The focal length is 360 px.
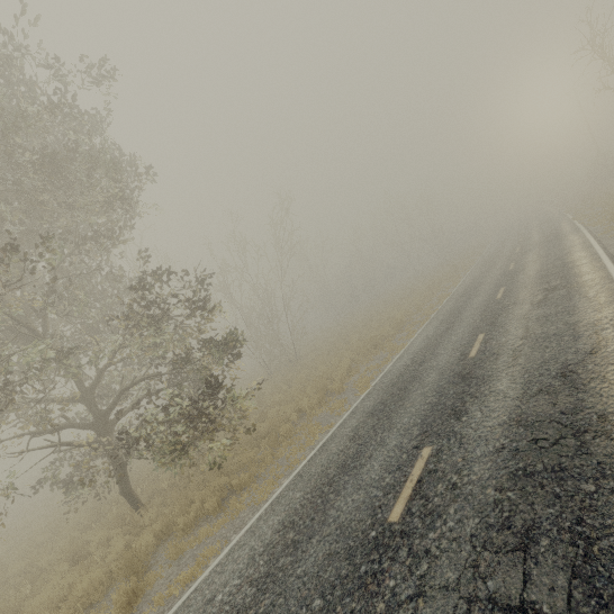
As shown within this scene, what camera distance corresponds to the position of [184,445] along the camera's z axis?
372 inches

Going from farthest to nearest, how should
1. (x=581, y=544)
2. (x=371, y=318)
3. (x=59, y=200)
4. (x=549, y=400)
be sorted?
(x=371, y=318) → (x=59, y=200) → (x=549, y=400) → (x=581, y=544)

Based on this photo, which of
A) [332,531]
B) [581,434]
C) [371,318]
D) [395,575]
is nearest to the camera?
[395,575]

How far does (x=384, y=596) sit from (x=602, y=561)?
222 centimetres

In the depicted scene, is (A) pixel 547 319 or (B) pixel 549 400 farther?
(A) pixel 547 319

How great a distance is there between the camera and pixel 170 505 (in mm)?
11207

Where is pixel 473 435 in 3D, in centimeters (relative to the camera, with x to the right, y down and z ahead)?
(289, 223, 599)

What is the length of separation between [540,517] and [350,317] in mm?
33943

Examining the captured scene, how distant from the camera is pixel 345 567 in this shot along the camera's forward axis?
463 centimetres

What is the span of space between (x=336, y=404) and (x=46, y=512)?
18188 millimetres

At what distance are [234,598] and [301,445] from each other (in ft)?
16.7

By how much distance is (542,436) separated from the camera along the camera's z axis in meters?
5.11

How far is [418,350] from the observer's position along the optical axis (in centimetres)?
1302

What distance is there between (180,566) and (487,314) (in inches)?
463

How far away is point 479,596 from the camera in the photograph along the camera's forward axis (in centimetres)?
337

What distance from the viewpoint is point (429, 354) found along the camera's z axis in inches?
463

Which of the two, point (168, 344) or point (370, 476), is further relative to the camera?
point (168, 344)

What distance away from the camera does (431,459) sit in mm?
5958

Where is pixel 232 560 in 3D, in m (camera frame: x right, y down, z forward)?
(-1.31, 4.53, 6.33)

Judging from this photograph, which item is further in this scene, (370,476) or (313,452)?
(313,452)

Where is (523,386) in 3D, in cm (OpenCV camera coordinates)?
(422, 155, 672)

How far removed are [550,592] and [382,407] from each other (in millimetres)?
6343
